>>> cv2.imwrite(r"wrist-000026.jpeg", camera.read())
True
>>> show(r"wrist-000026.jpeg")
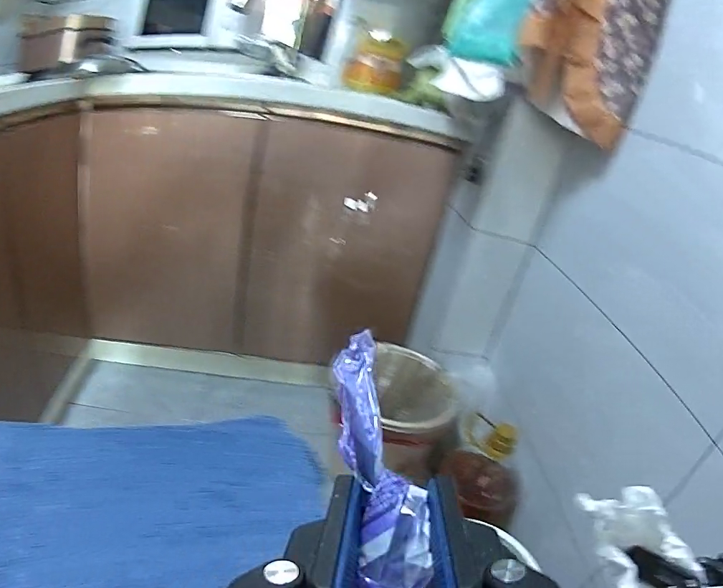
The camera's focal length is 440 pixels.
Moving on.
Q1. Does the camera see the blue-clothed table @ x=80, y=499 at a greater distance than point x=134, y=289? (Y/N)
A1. N

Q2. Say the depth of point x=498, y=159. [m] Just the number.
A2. 0.803

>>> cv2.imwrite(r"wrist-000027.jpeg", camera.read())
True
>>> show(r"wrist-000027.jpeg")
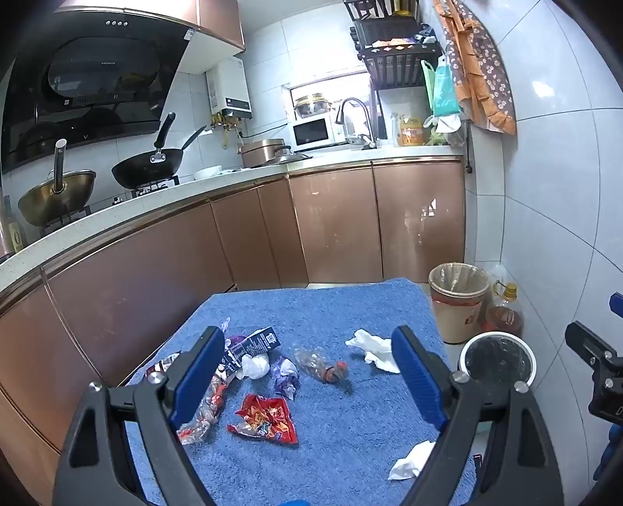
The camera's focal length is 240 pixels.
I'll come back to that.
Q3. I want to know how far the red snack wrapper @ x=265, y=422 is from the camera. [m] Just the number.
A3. 0.249

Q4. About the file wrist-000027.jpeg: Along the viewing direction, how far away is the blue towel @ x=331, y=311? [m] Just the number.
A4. 0.506

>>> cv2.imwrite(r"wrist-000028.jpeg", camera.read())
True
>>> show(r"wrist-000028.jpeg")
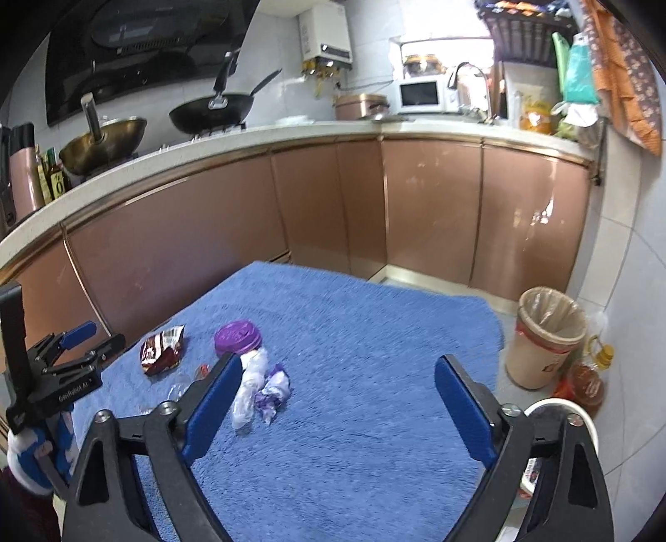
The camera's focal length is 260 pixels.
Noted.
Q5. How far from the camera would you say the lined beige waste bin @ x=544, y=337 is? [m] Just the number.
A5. 0.547

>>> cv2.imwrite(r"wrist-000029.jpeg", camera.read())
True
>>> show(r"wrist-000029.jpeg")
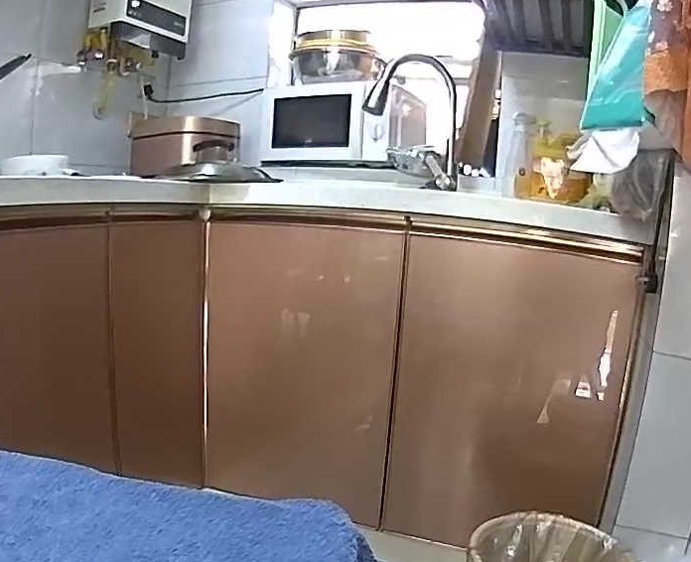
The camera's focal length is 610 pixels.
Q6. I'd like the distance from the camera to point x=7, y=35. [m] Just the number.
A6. 1.349

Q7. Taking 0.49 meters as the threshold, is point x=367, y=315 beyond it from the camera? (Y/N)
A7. Y

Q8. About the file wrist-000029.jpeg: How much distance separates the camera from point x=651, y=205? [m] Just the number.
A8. 0.887

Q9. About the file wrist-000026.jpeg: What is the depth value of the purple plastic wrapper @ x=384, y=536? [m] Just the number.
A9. 0.097

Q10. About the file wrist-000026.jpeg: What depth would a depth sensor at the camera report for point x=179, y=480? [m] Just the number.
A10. 0.364

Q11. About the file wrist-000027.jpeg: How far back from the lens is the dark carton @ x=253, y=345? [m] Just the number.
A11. 0.382

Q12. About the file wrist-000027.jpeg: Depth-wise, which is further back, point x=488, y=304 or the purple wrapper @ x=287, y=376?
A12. point x=488, y=304

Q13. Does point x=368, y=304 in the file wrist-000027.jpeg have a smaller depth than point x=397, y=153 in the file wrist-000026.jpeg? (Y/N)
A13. Y

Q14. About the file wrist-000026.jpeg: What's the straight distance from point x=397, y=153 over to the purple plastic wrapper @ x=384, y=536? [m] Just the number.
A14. 0.950

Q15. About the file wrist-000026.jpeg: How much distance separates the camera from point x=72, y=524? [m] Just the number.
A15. 0.288

